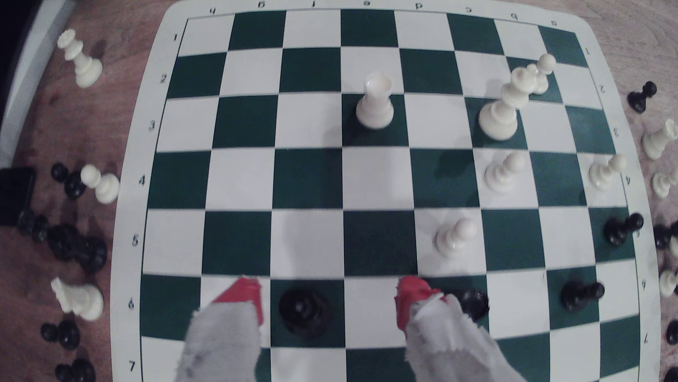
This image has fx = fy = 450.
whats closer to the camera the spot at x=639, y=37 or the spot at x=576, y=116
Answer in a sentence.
Depth-wise, of the spot at x=639, y=37 and the spot at x=576, y=116, the nearer is the spot at x=576, y=116.
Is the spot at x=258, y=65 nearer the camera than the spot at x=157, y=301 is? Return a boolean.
False
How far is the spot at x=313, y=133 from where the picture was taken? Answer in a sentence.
The z-distance from the camera to the spot at x=313, y=133 is 0.249 meters.
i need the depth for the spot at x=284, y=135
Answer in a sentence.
From the lens, the spot at x=284, y=135 is about 0.248 meters away.
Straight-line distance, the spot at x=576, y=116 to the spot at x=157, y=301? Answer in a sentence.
Taking depth into account, the spot at x=576, y=116 and the spot at x=157, y=301 are 0.282 meters apart.
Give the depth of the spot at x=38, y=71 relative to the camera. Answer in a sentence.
The range from the camera to the spot at x=38, y=71 is 0.271 meters.
